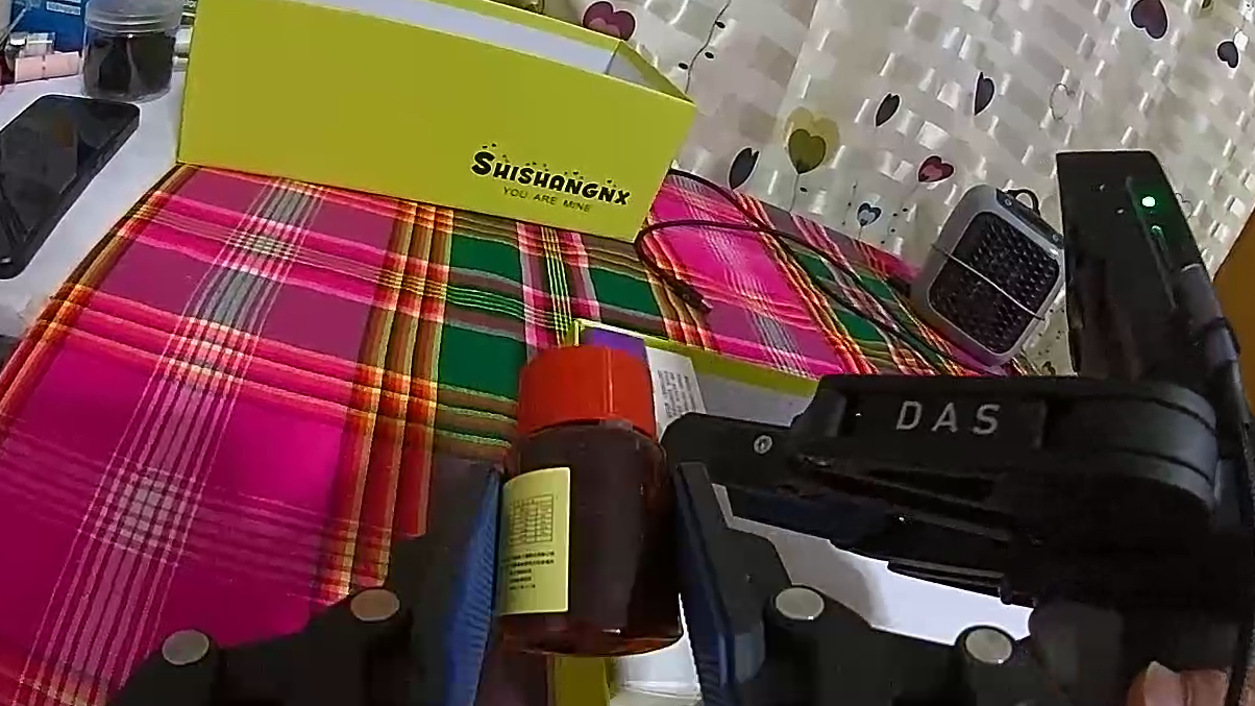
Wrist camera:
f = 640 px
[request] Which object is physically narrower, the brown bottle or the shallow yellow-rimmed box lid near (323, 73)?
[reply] the brown bottle
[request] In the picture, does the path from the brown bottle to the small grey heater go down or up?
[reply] up
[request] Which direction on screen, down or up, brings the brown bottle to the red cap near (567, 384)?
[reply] up
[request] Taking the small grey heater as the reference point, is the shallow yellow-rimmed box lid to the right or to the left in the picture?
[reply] left
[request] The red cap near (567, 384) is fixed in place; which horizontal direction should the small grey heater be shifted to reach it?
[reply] left
